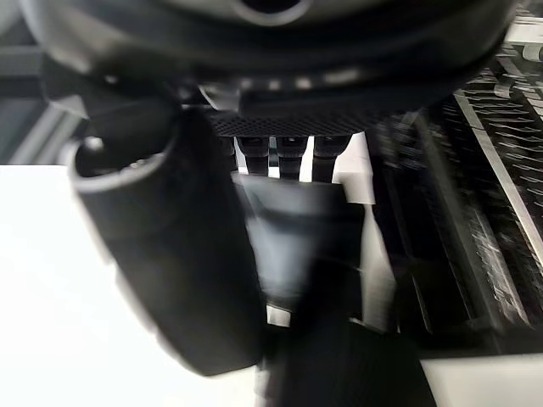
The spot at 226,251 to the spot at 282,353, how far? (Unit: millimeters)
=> I get 43 millimeters.
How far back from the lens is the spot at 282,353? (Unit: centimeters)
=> About 8.1 centimeters from the camera.
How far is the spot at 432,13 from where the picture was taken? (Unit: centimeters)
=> Estimated at 4.2 centimeters.
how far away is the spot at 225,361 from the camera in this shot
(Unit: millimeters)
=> The depth is 73 millimeters.
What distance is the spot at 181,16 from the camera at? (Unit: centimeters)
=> Around 4.1 centimeters.
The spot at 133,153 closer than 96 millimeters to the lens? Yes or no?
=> yes
